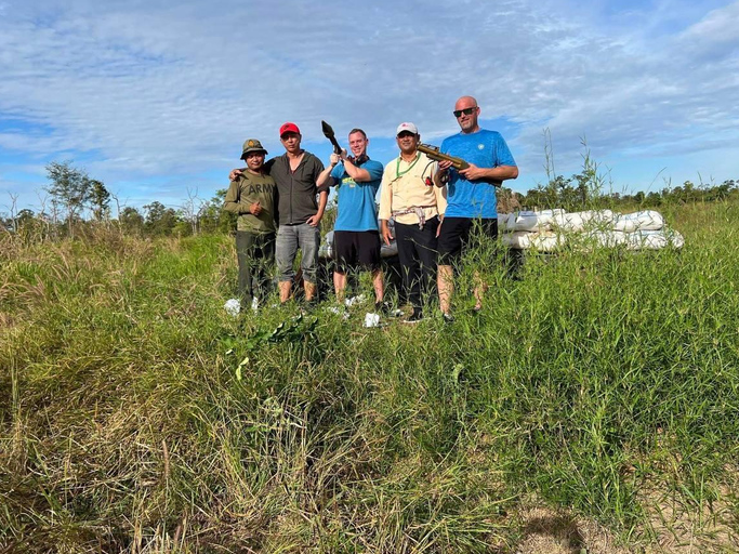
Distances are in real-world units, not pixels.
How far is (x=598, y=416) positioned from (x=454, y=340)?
0.87 m

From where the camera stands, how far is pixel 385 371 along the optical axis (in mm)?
2687

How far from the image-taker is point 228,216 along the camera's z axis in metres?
9.67

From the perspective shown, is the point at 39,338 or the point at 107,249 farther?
the point at 107,249

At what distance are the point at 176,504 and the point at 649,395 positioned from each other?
2.11m

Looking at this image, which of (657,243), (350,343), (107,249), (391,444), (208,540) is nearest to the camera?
(208,540)

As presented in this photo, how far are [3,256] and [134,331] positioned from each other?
3.37 metres

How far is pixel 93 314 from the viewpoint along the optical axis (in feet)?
10.1

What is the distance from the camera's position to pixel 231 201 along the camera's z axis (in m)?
4.75

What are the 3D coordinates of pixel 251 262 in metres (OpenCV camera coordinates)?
(-0.95, -0.12, 3.90)

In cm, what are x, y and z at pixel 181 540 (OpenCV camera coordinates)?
(-73, 102, 186)

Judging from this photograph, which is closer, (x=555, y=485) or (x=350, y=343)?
(x=555, y=485)

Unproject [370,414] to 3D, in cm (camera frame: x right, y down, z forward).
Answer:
(0, 68, 242)

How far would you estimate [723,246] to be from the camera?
3.38 metres

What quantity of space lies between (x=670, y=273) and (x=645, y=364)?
0.95 metres

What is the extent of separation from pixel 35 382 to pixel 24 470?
0.55m

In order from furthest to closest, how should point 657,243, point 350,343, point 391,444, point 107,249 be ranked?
point 107,249, point 657,243, point 350,343, point 391,444

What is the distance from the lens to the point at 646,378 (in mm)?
2319

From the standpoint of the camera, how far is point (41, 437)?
2.25 metres

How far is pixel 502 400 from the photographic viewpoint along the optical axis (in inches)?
93.5

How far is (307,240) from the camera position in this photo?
4688 mm

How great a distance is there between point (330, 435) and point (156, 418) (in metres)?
0.83

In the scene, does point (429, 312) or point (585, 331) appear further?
point (429, 312)
